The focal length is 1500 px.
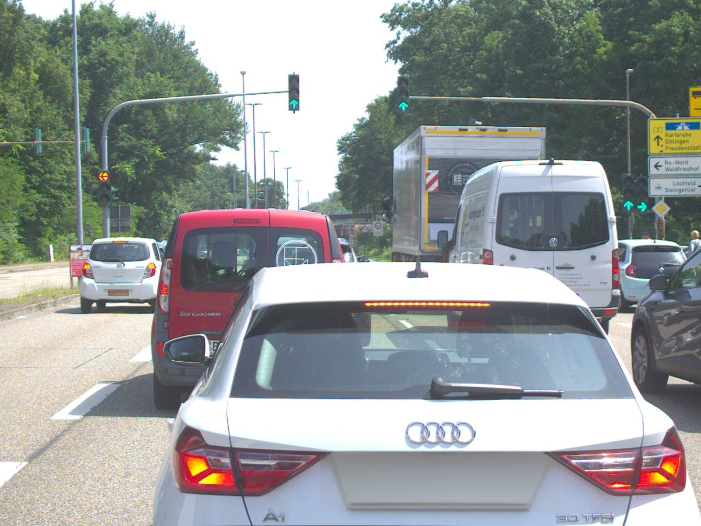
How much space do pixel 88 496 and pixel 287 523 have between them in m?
4.67

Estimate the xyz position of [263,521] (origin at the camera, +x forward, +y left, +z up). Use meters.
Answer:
(4.31, 0.25, -0.74)

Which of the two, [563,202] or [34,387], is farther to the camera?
[563,202]

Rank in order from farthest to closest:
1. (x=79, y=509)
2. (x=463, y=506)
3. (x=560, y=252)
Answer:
(x=560, y=252)
(x=79, y=509)
(x=463, y=506)

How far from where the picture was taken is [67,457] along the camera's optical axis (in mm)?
10293

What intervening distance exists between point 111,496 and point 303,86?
38.6m

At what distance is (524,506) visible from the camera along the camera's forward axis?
440cm

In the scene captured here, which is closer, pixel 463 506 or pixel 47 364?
pixel 463 506

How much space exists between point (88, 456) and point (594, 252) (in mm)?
11854

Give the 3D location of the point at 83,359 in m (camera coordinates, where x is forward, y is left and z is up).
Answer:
(18.58, 3.31, -1.19)

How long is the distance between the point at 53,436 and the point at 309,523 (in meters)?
7.47

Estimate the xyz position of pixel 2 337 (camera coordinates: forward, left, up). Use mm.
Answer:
(22331, 5195, -1109)

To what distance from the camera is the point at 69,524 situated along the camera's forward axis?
7951mm

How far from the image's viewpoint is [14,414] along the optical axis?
1285 cm

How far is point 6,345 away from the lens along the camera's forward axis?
20920 millimetres

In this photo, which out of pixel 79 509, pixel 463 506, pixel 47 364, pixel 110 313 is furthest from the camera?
pixel 110 313

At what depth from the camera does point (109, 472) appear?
9697 millimetres

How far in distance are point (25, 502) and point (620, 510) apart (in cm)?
502

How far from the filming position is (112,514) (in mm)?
8311

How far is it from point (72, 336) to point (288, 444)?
736 inches

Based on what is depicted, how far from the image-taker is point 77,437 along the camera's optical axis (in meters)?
11.3

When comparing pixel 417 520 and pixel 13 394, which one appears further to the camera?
pixel 13 394

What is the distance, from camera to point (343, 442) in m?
4.29
